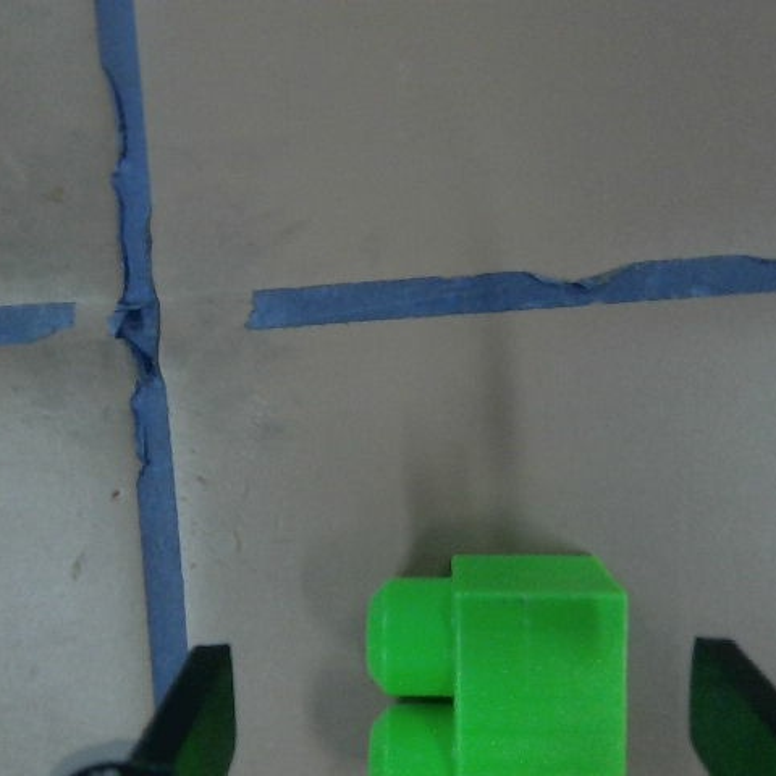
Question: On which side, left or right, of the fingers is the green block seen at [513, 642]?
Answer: right

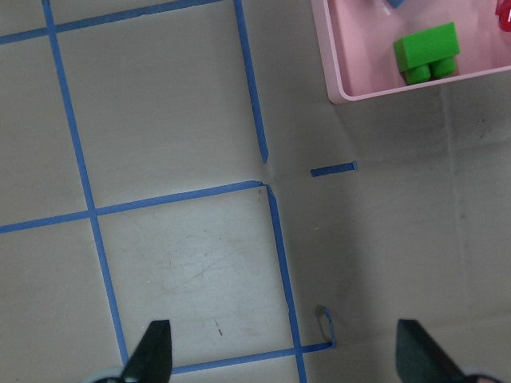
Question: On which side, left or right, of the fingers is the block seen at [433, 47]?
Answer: right

